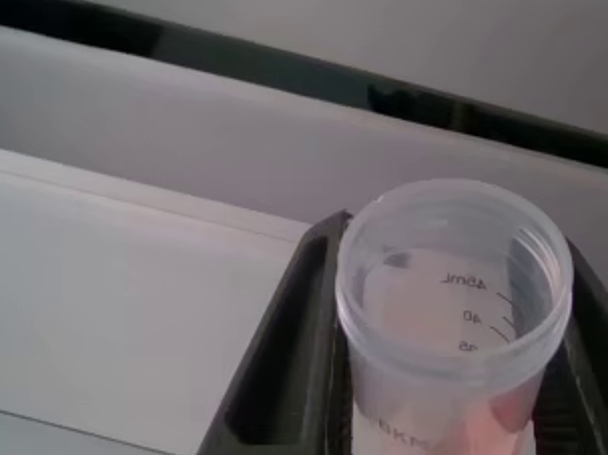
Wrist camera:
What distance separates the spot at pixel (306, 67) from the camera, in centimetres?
Around 148.7 cm
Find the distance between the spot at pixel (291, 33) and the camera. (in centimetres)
Around 146.1 cm
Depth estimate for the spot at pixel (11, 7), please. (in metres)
Around 1.589 m
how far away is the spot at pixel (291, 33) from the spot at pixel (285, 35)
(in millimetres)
Around 14 mm
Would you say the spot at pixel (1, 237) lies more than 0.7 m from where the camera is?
Yes
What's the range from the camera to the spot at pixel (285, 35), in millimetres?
Around 1461 mm
